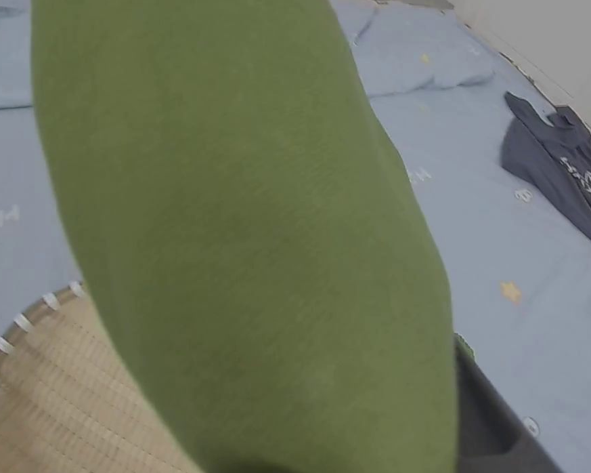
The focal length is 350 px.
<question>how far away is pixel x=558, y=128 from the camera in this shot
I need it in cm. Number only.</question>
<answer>70.3</answer>
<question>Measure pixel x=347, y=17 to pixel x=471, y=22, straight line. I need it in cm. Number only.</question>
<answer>76.3</answer>
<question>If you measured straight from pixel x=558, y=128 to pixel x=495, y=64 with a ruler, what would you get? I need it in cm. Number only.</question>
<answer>37.3</answer>
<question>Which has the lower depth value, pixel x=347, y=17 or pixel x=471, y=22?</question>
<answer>pixel x=347, y=17</answer>
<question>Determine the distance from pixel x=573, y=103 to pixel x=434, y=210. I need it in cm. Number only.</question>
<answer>81.4</answer>
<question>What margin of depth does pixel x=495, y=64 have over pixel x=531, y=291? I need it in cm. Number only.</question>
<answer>46.5</answer>
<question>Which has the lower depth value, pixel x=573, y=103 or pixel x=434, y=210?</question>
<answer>pixel x=434, y=210</answer>
